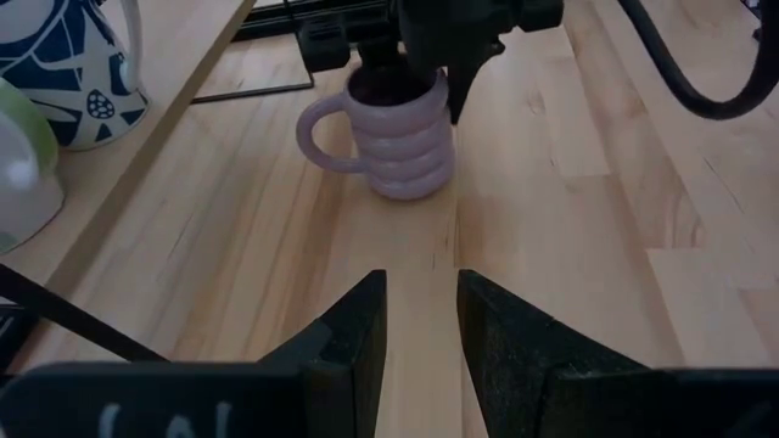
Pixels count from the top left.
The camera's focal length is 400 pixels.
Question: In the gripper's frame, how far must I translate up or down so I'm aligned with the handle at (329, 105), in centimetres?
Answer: 3.7 centimetres up.

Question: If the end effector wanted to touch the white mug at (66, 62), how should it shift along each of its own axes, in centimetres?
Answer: 18.6 centimetres left, 6.5 centimetres up, 13.0 centimetres forward.

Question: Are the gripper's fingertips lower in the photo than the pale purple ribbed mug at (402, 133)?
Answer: Yep.

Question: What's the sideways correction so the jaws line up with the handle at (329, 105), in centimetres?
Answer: 5.9 centimetres left.

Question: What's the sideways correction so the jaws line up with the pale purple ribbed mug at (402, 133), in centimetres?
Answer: 0.3 centimetres left.

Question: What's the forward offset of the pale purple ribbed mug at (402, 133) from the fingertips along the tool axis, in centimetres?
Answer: About 20.3 centimetres.

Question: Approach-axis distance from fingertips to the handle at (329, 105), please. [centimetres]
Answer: About 21.8 centimetres.

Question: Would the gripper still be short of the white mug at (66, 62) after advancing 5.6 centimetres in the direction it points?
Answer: Yep.

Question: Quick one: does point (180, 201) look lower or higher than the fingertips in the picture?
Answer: Higher.

